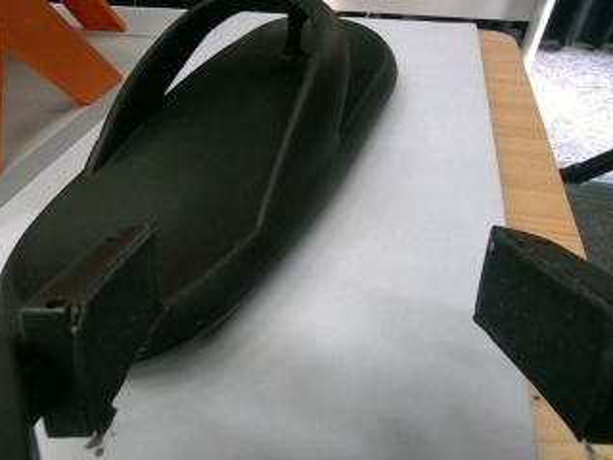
The distance from the camera to the spot at (238,391) is 12.7 cm.
Comparing how far the spot at (462,163) and the spot at (211,232) are from the camera, the farther is the spot at (462,163).
The spot at (418,133) lies at roughly 23.9 cm from the camera.
Depth-wise, of the spot at (581,271) and the spot at (108,91), the nearer is the spot at (581,271).
